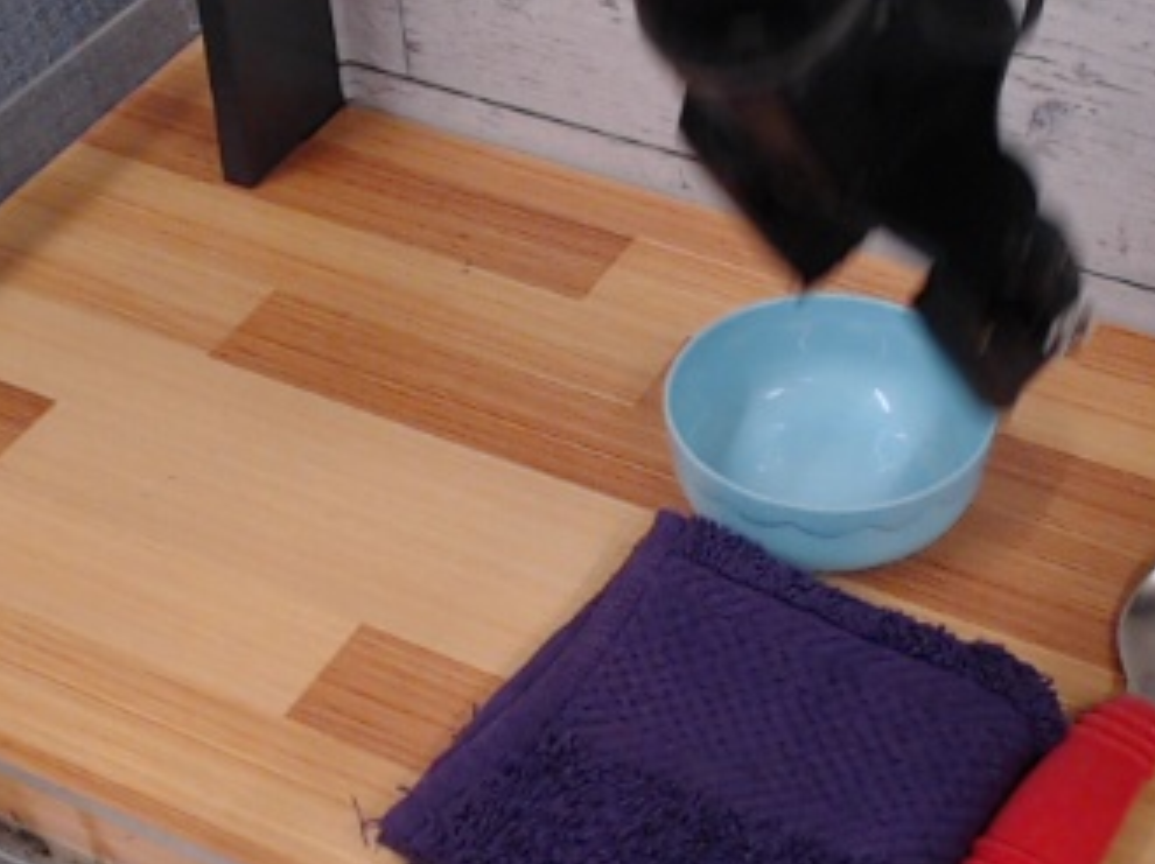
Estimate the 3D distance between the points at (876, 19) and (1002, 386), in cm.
8.1
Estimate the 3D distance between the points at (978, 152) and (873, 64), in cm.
2.7
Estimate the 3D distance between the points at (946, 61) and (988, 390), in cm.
6.5
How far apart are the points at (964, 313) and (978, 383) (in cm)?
2.8
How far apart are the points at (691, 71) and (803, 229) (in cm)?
10.3
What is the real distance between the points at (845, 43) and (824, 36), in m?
0.005
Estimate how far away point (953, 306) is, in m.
0.378
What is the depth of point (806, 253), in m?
0.449
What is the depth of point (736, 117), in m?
0.384
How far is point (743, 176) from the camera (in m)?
0.419
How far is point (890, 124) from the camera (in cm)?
37.0
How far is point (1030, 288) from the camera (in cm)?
36.7
